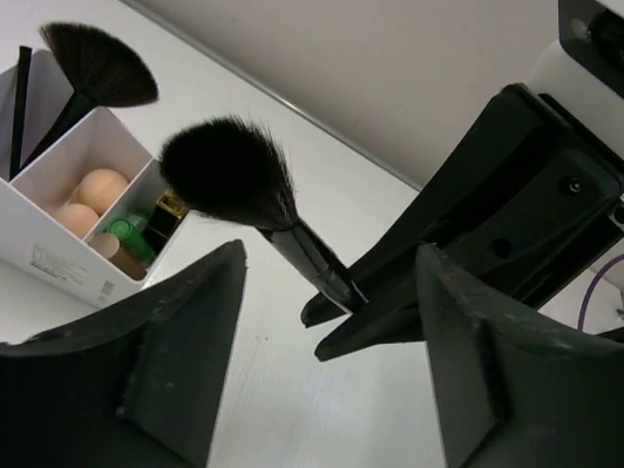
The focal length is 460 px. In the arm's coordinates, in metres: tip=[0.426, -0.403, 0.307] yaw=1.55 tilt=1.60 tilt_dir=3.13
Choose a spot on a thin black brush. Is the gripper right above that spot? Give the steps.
Thin black brush: pixel (24, 55)
Going straight down, the gripper lands at: (329, 251)
Error right in the image ≈ -0.167 m
Error up in the image ≈ 0.190 m
Image right, in the arm's axes = (cos(yaw), sin(yaw)) = (cos(1.55), sin(1.55)) = (0.021, 1.000)
Image up, in the arm's axes = (-sin(yaw), cos(yaw)) = (-1.000, 0.021)
Move = error right × image right + error up × image up = -0.167 × (0.021, 1.000) + 0.190 × (-1.000, 0.021) = (-0.194, -0.163) m
Goal = tip + move = (0.426, -0.403) + (-0.194, -0.163) = (0.232, -0.566) m
Distance to move = √((-0.194)² + (-0.163)²) = 0.253 m
Lined up (within 0.02 m)? 0.253 ≥ 0.02, so no
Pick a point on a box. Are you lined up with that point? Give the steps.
Box: pixel (13, 225)
Going straight down, the gripper lands at: (329, 251)
Error right in the image ≈ -0.140 m
Error up in the image ≈ 0.107 m
Image right, in the arm's axes = (cos(yaw), sin(yaw)) = (cos(1.55), sin(1.55)) = (0.021, 1.000)
Image up, in the arm's axes = (-sin(yaw), cos(yaw)) = (-1.000, 0.021)
Move = error right × image right + error up × image up = -0.140 × (0.021, 1.000) + 0.107 × (-1.000, 0.021) = (-0.110, -0.138) m
Goal = tip + move = (0.426, -0.403) + (-0.110, -0.138) = (0.316, -0.541) m
Distance to move = √((-0.110)² + (-0.138)²) = 0.176 m
Lined up (within 0.02 m)? 0.176 ≥ 0.02, so no
